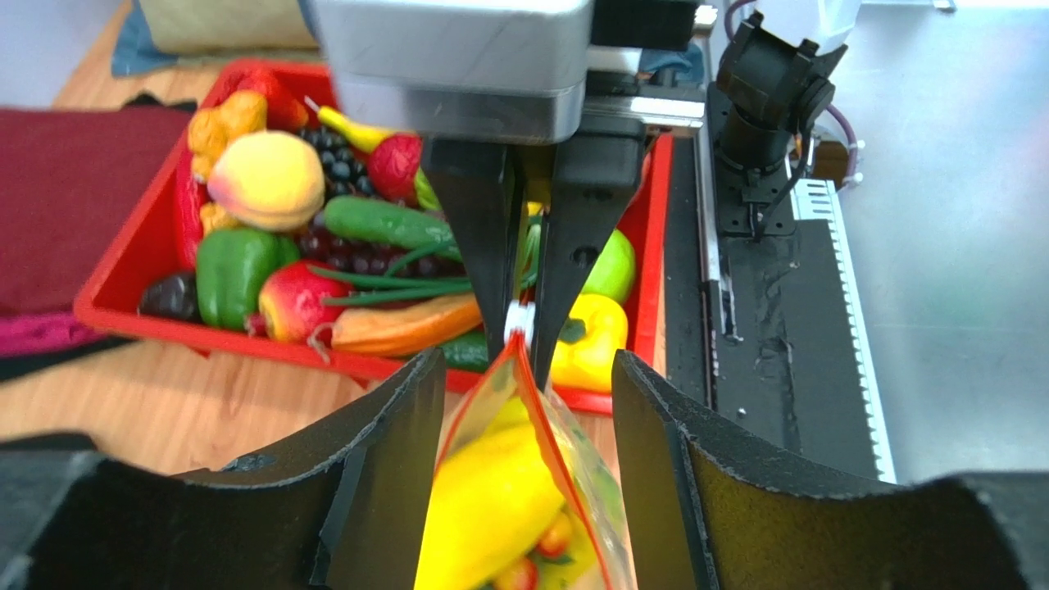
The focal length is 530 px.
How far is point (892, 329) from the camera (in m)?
0.447
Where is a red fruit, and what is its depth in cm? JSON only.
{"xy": [297, 289], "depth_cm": 40.2}
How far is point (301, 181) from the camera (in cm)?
41.6
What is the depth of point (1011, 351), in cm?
43.5
